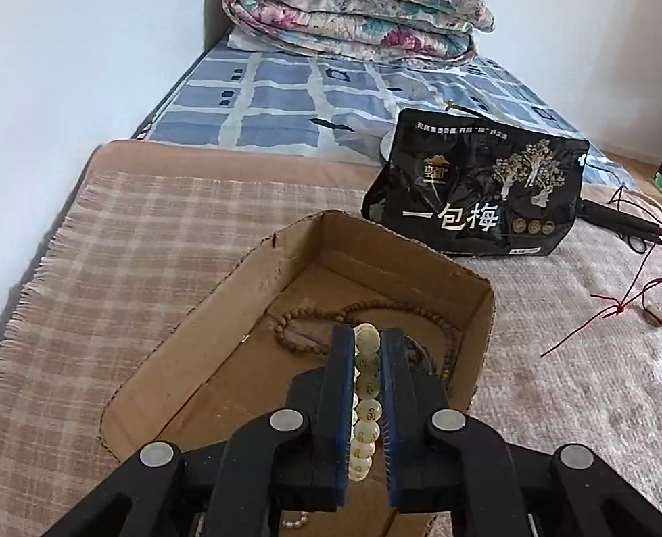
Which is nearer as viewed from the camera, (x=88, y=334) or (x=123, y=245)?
(x=88, y=334)

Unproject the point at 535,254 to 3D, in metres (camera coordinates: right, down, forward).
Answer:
(0.244, -0.013, 0.455)

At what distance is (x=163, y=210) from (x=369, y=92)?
0.574 metres

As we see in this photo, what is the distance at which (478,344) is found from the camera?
0.286 m

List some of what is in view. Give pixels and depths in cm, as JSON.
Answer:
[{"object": "bed", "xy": [633, 415], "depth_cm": 29.5}, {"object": "cardboard box", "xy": [234, 307], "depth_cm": 29.4}, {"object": "folded quilt", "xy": [356, 3], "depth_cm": 93.2}, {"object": "black bag", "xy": [477, 192], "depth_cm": 39.7}]

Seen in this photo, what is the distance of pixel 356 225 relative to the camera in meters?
0.353

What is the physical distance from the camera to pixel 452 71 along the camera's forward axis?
3.657 ft

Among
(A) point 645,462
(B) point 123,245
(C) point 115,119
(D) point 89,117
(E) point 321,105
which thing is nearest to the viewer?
(A) point 645,462

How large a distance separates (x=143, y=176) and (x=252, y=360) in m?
0.287

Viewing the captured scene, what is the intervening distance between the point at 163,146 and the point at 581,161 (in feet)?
1.701

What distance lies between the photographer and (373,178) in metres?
0.534

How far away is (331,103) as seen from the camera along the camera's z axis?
2.476 feet

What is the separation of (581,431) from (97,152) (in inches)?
23.79

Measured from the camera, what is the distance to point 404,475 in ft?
0.215

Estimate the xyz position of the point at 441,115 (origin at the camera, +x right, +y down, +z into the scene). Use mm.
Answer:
(99, -137, 347)

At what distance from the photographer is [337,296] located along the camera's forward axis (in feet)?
1.188

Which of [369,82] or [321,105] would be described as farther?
[369,82]

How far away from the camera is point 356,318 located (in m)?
0.344
